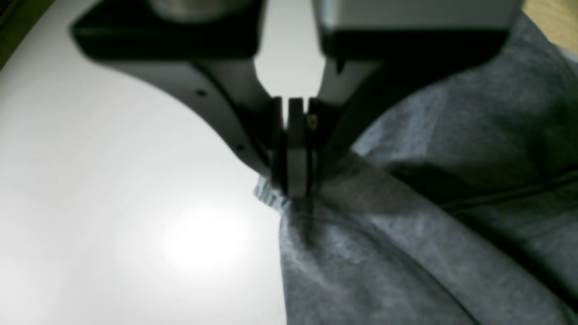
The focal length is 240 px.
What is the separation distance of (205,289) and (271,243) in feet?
0.199

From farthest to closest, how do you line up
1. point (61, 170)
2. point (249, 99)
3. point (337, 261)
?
1. point (61, 170)
2. point (337, 261)
3. point (249, 99)

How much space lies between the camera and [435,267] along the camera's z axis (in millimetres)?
133

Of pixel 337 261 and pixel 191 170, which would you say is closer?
pixel 337 261

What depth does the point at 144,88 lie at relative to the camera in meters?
0.305

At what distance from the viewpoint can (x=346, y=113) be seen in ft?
0.206

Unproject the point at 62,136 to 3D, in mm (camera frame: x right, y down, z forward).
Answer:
(-297, -34, 321)

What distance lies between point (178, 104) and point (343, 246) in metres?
0.234

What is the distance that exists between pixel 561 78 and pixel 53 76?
0.615 meters

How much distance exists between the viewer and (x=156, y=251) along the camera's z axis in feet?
0.689

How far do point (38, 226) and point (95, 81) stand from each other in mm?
202

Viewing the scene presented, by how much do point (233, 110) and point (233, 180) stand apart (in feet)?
0.512

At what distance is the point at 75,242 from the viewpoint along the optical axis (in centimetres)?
24.2

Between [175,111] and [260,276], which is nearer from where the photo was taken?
[260,276]

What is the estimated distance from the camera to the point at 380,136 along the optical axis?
6.94 inches

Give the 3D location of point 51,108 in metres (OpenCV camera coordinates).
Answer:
(-0.349, -0.080, 0.358)

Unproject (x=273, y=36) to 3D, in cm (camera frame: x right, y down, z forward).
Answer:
(-1.7, -13.9, 26.9)

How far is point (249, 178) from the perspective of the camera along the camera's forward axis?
21.0cm

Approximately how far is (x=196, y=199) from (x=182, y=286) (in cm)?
6.9

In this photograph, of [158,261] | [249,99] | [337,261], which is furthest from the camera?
[158,261]

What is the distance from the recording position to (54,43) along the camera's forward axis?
1.479 feet

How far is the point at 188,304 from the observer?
184 mm

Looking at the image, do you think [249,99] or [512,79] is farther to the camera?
[512,79]
